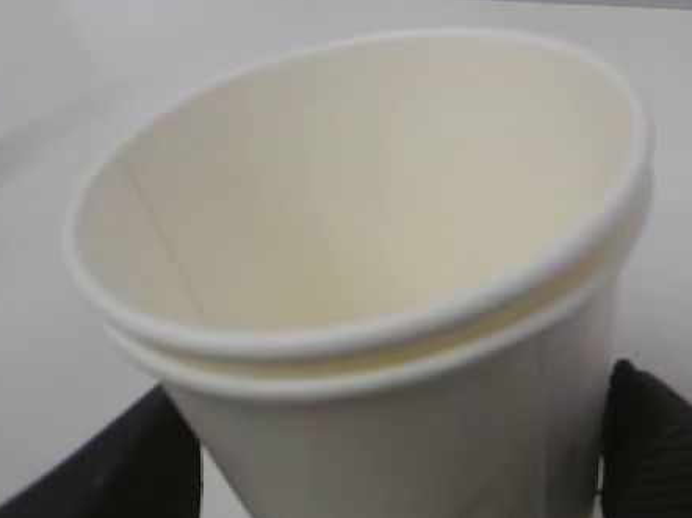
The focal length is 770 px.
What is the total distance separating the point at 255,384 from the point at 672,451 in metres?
0.05

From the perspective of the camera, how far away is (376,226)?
135 millimetres

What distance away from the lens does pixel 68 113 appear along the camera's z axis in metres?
0.39

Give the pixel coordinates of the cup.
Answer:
[374, 320]

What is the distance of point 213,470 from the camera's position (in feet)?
0.57

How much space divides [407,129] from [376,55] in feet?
0.04

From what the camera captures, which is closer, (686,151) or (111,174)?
(111,174)

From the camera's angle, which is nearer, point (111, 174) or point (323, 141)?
point (111, 174)

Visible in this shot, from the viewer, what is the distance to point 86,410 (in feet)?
0.67

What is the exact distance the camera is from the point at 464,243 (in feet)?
0.43

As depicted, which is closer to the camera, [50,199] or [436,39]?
[436,39]

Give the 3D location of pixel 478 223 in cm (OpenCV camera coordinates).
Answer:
(2.2, -0.6, 12.7)

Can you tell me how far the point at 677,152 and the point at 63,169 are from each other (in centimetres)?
24.2

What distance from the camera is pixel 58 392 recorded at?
21.3 centimetres

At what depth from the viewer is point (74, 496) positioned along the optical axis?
0.284 feet

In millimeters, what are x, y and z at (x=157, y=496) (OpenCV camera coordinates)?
(-25, 31, 103)

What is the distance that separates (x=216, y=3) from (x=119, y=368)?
0.33 m

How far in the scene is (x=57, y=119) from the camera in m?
0.38
